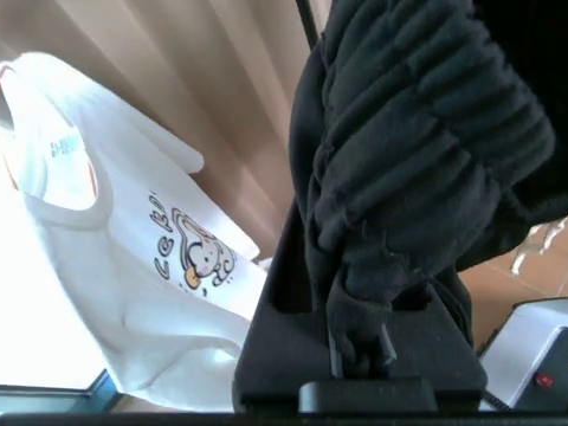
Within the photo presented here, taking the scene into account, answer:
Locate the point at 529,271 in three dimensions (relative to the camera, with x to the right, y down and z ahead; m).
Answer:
(0.761, 0.181, 1.134)

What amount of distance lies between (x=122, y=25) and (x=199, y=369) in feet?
1.718

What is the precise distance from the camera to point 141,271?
0.435 metres

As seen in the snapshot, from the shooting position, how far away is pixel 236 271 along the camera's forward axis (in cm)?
74.8

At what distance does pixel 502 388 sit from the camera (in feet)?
2.643

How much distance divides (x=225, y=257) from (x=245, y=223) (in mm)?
373

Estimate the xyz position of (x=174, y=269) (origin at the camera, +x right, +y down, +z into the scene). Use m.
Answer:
(-0.158, 0.082, 0.571)

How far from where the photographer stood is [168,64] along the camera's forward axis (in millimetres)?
736

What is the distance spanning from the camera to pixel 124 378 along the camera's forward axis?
32.2 centimetres

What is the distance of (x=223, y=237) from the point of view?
892 mm

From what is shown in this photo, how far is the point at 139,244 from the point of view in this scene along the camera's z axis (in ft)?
1.587

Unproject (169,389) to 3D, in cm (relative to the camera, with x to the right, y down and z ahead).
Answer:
(-10.6, 16.6, 36.5)

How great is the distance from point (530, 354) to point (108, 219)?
893 mm

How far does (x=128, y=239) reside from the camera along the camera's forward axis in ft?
1.503

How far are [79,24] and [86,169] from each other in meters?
0.230

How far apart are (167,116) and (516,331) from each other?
0.883 m

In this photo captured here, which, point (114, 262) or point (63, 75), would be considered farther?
point (63, 75)

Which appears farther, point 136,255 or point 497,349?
point 497,349

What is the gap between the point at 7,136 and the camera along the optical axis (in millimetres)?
359

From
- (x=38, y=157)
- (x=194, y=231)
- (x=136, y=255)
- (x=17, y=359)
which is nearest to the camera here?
(x=38, y=157)

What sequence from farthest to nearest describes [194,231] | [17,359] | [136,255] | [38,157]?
1. [17,359]
2. [194,231]
3. [136,255]
4. [38,157]

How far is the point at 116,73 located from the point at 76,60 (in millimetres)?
59
